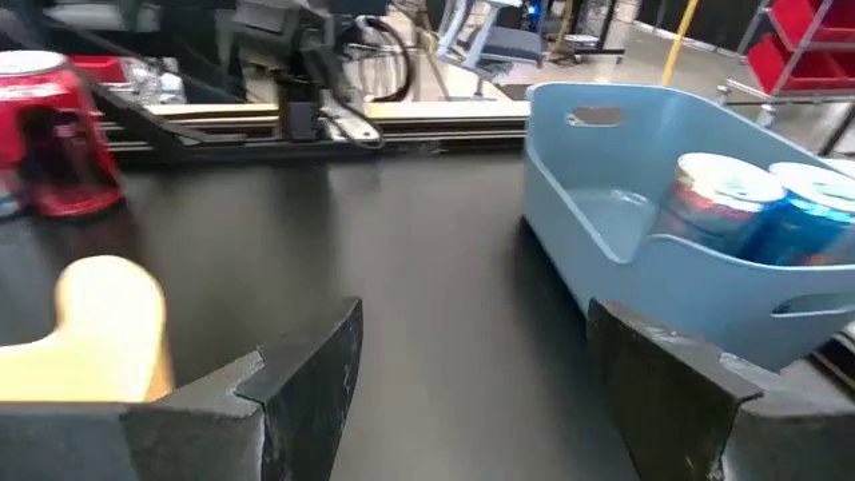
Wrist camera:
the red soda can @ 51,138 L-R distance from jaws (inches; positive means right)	-12.1
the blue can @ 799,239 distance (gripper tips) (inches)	8.9
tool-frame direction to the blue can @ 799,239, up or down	down
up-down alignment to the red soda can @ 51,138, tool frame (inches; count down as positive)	-0.6
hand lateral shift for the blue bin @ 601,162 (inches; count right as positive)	+6.9
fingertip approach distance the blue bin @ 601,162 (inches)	15.1
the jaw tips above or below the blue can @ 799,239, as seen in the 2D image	below
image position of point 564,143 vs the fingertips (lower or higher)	higher
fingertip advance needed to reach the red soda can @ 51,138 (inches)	9.6
